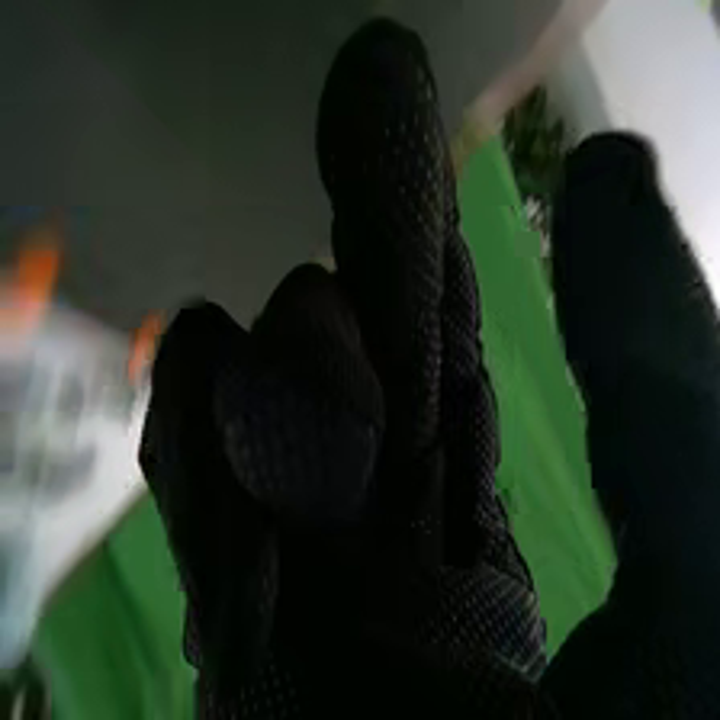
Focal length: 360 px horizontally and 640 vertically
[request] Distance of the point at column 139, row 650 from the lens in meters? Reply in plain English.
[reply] Depth: 1.206 m.
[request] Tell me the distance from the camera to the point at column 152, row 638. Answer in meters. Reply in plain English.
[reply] Somewhere near 1.218 m.
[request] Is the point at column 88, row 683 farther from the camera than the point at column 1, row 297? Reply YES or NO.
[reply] YES
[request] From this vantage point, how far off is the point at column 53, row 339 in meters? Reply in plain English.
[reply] That's 0.148 m.
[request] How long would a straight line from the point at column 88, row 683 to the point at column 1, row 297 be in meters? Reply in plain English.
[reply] Straight line: 1.402 m.
